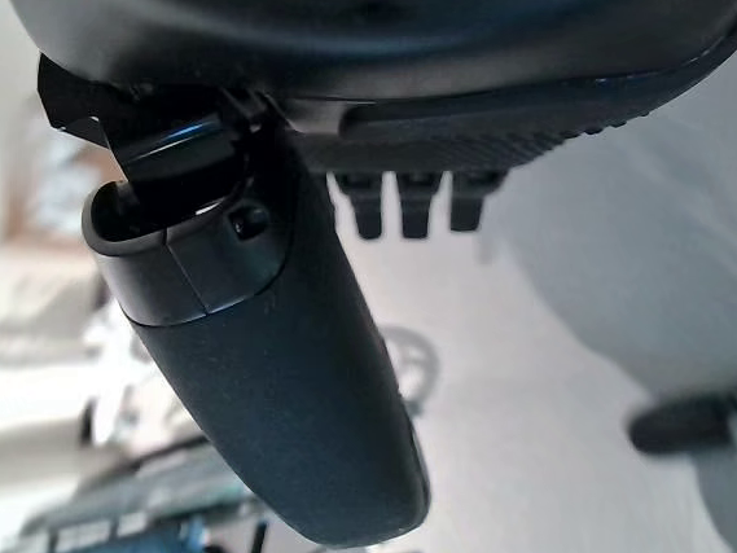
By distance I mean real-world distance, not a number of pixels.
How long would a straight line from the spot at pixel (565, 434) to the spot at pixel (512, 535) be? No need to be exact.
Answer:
18cm
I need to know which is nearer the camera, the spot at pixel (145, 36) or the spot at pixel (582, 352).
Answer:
The spot at pixel (145, 36)
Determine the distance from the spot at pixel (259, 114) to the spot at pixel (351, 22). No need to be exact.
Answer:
2cm
